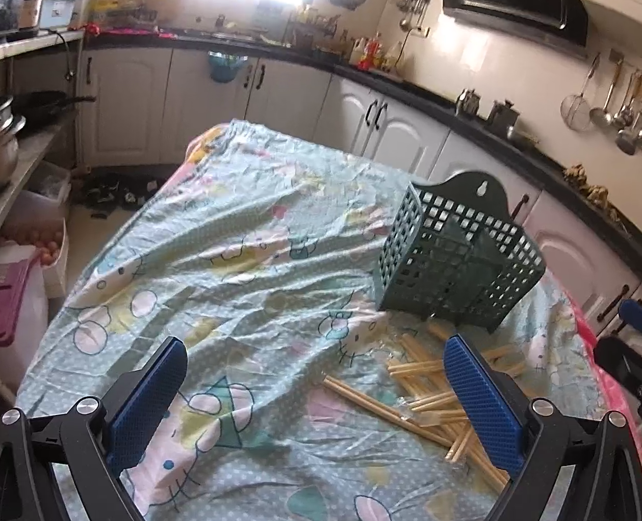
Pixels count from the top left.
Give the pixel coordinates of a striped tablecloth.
not in the image
Checking: how far is the point at <109, 44> from my camera right now?
849 mm
chopsticks visible? (yes/no)
yes
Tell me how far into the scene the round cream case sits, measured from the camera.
not in the image
Pick the farther one: the green basket or the point at <360, 256>.
the point at <360, 256>
Any patterned cloth in view? (yes/no)
yes
